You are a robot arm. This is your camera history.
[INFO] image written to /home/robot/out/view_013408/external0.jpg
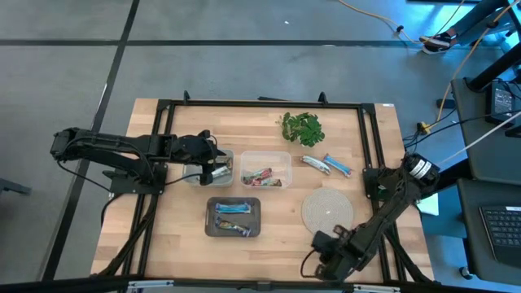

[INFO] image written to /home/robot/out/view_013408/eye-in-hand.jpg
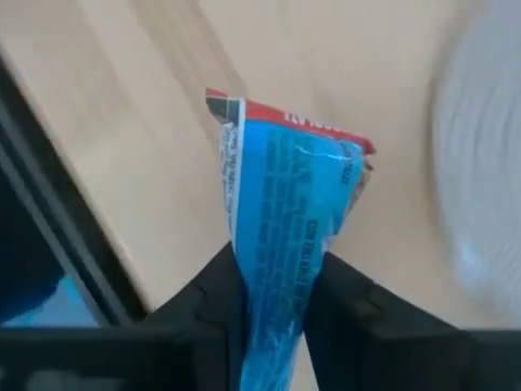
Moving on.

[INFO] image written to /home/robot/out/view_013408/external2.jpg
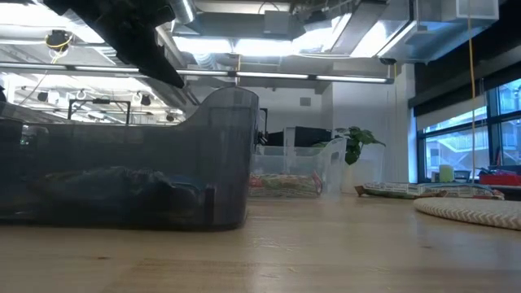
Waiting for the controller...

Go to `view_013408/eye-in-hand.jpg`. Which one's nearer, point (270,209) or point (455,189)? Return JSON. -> {"estimate": "point (270,209)"}
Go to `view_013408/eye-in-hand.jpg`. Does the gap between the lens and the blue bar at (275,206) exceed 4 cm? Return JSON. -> {"estimate": true}
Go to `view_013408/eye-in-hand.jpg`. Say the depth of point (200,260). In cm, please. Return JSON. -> {"estimate_cm": 16.5}
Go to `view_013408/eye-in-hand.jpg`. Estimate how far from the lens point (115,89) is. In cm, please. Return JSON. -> {"estimate_cm": 15.4}
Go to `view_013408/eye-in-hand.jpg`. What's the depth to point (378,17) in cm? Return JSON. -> {"estimate_cm": 13.5}
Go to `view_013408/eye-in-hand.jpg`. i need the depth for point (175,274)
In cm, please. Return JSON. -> {"estimate_cm": 16.9}
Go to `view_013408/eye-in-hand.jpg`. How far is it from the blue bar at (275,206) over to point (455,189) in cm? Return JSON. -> {"estimate_cm": 10.2}
